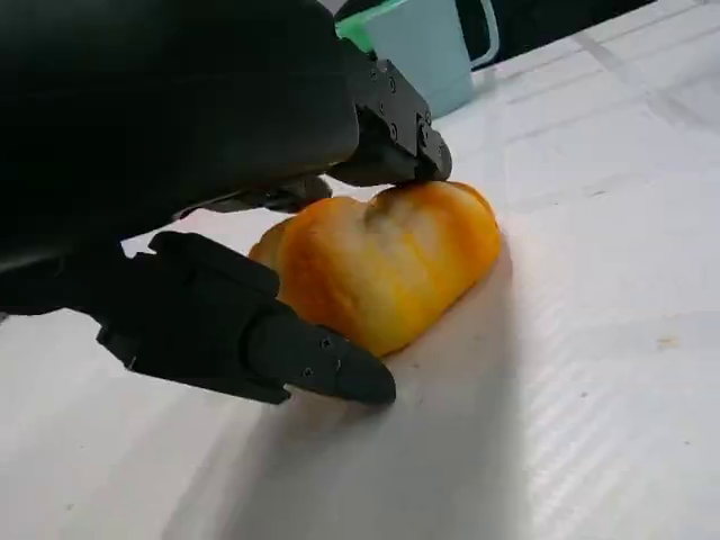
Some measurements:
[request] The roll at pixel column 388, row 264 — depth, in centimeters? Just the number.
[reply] 14.4
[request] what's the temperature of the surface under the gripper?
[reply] can't tell from a photo
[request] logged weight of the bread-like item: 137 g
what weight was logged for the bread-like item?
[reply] 137 g
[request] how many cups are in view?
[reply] just one
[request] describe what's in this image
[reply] A black robotic gripper is closing around a golden-brown bread-like item on a white surface, with a light teal cup behind it.
